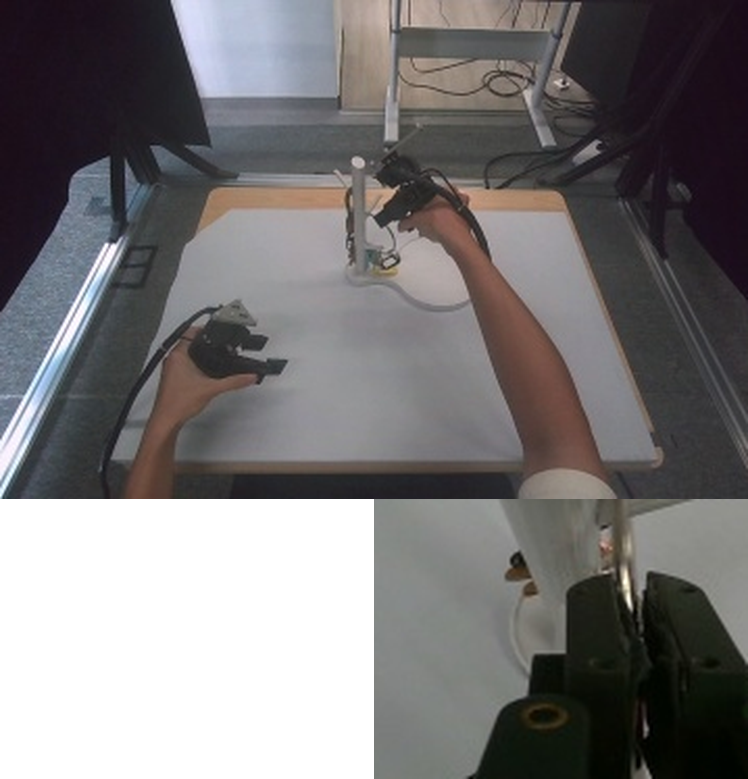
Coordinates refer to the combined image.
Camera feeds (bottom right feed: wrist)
greater camera distance (the spot at pixel column 588, row 527, the spot at pixel column 730, row 689) - the spot at pixel column 588, row 527
the spot at pixel column 391, row 599 camera range - 269 mm
viewer distance to the spot at pixel column 394, row 628 - 266 mm
the spot at pixel column 511, row 508 distance to camera - 108 mm
